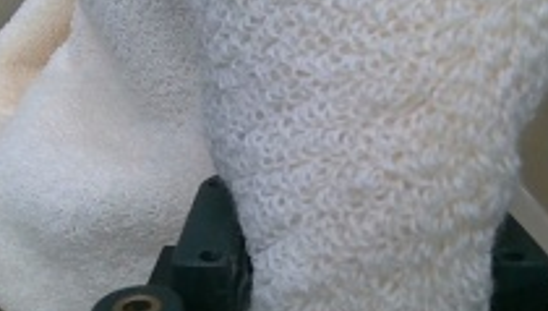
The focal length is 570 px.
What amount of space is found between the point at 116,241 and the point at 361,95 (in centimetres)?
9.1

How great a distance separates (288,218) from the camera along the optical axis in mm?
79

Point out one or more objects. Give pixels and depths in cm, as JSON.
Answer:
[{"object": "cream terry towel", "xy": [379, 105], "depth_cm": 7.4}]

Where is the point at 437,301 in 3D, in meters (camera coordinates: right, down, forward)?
(0.022, 0.019, 0.074)

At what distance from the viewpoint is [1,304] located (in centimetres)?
16.8

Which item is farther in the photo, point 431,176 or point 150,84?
point 150,84

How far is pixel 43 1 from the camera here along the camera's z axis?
21.4 cm

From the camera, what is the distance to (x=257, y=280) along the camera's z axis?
3.17 inches

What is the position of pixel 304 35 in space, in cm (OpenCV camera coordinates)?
(0.4, -1.6, 7.7)

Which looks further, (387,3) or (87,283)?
(87,283)

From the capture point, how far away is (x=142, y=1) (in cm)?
11.9

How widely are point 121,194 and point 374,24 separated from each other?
8.5 centimetres

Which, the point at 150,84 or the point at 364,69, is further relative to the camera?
the point at 150,84

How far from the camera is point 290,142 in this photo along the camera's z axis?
7.9cm

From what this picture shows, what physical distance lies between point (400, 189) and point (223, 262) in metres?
0.03

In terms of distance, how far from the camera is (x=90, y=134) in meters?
0.15

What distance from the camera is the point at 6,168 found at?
6.47 inches

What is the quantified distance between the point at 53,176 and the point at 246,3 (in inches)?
3.80
